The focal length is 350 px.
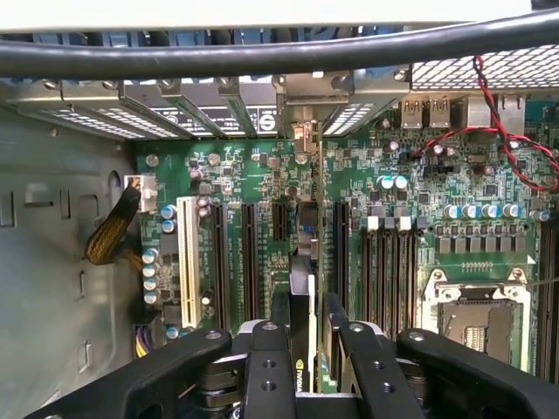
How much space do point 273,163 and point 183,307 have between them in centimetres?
11.3

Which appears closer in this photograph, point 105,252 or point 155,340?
point 105,252

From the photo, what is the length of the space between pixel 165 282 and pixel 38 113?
13.6 cm

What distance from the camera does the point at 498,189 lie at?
0.23 meters

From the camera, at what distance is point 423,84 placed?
0.18 metres

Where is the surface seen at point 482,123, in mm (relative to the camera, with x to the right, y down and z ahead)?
(120, -53, 201)

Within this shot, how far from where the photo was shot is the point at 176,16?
0.08 m

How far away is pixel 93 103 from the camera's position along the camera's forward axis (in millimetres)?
125

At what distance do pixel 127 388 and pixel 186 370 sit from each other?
17mm

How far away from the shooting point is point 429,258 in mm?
235

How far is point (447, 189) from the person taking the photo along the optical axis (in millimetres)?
232

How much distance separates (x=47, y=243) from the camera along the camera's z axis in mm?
153

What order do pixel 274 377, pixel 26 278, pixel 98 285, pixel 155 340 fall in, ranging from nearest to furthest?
pixel 274 377
pixel 26 278
pixel 98 285
pixel 155 340

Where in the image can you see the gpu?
(301,371)

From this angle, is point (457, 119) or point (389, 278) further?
point (389, 278)

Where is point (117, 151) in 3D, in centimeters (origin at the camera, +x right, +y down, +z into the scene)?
(-10.3, -4.0, 21.9)

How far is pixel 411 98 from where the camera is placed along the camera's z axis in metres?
0.21

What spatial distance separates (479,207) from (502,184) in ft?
0.07
